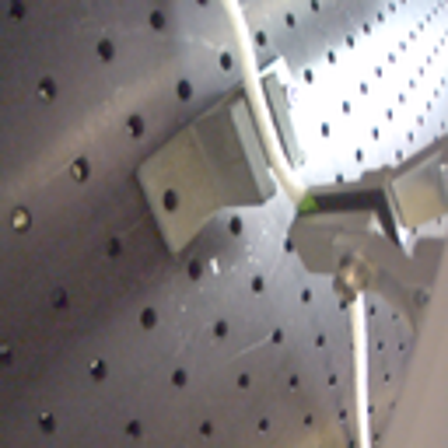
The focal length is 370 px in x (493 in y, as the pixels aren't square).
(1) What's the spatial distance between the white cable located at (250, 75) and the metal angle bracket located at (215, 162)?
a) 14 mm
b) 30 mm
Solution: b
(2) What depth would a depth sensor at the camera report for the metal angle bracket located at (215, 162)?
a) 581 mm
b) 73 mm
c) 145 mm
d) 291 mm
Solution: c
